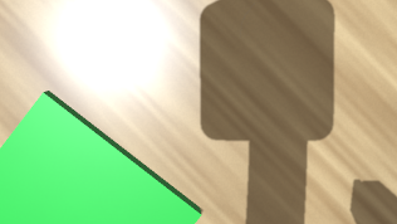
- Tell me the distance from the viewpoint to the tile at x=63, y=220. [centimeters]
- 20 cm or so.
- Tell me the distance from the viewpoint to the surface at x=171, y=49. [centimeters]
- 21 cm or so.
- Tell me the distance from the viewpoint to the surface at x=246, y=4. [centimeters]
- 21 cm or so.
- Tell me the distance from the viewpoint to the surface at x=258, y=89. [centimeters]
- 21 cm or so.
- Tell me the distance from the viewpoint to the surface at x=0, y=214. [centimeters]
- 20 cm or so.
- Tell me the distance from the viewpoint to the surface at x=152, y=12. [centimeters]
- 21 cm or so.
